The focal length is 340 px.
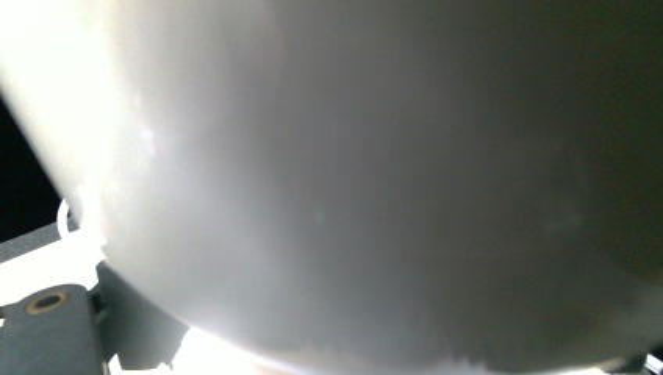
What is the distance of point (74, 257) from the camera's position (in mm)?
494

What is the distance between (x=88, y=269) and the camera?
0.475 meters
